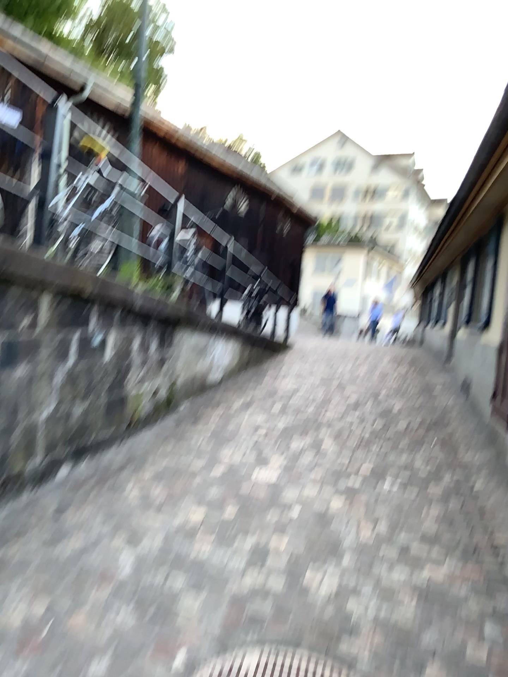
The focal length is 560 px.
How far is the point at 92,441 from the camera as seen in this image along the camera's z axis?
3.94 meters

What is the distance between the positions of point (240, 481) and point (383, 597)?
4.43 ft

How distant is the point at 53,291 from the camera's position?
3.29m

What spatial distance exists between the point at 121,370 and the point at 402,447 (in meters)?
2.34

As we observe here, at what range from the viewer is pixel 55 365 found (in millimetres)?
3389

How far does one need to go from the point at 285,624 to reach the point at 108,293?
2.47 meters

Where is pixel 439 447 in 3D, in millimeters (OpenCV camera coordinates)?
(1568, 976, 4746)

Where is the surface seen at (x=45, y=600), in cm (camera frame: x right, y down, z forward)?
(-83, 107, 224)

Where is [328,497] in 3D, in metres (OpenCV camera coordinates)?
(0.47, 1.04, 3.52)

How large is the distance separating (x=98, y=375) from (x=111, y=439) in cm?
57

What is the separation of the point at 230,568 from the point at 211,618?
0.38 metres

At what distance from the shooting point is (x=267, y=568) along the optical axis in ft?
8.58

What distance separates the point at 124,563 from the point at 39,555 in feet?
1.27

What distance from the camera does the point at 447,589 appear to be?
2.61 meters

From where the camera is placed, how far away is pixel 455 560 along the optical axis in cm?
289

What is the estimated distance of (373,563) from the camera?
2760 mm

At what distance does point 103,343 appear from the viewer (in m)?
3.94

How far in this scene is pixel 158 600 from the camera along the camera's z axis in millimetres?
2303
